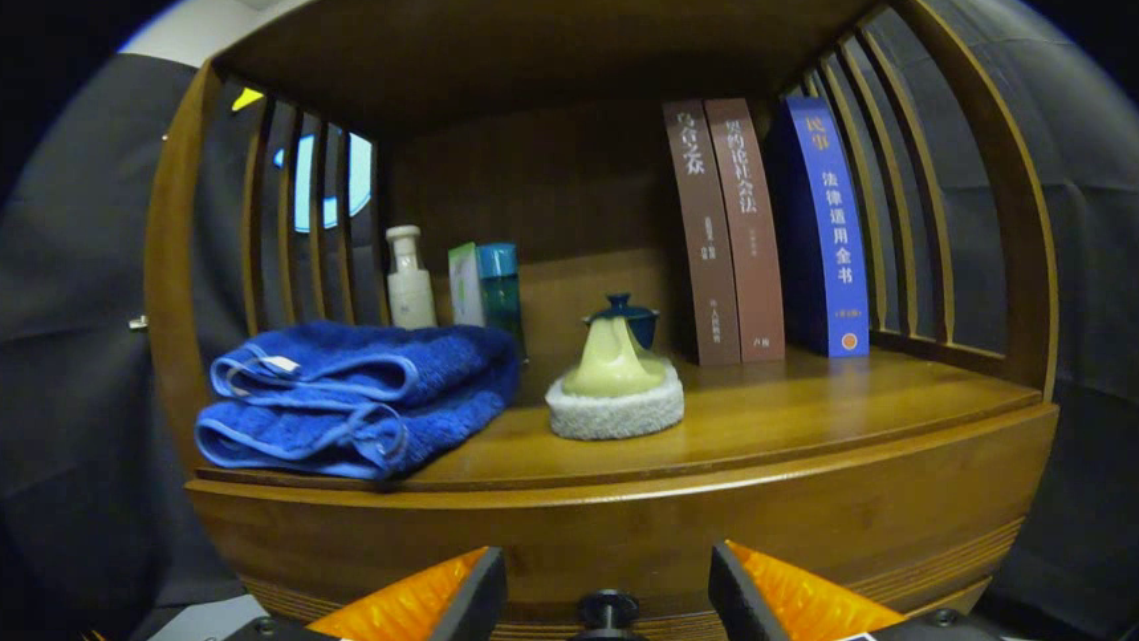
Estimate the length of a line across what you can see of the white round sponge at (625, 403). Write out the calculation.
Actual size: about 6.6 cm
Opposite edges: (551, 412), (684, 396)
Size in the image = sqrt((684 - 551)^2 + (412 - 396)^2) = 134 px
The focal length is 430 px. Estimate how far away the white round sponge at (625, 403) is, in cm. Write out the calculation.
Distance = focal length * actual size / size in the image = 430 * 6.6 / 134 = 21.2 cm
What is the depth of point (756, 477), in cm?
15.4
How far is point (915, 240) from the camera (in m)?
0.28
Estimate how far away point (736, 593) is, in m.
0.11
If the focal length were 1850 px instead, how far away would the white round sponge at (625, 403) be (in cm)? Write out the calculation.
Distance = focal length * actual size / size in the image = 1850 * 6.6 / 134 = 91.1 cm
